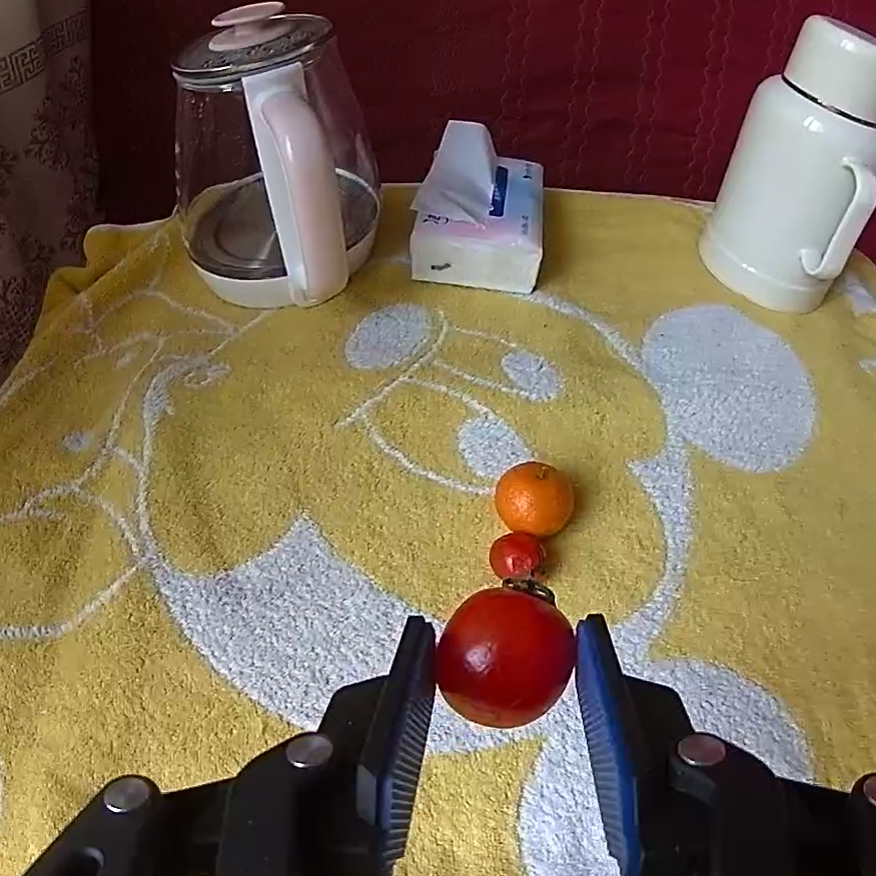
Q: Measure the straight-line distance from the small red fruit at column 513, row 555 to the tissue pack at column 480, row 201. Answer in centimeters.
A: 27.1 centimeters
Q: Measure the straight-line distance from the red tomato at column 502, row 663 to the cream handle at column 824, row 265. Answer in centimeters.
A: 42.2 centimeters
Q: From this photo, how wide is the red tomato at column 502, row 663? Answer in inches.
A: Roughly 1.1 inches.
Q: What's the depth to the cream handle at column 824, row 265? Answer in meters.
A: 0.401 meters.
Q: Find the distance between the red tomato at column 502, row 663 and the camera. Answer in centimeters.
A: The camera is 11.6 centimeters from the red tomato at column 502, row 663.
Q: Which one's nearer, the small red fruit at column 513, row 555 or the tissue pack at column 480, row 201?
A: The small red fruit, by the look of it.
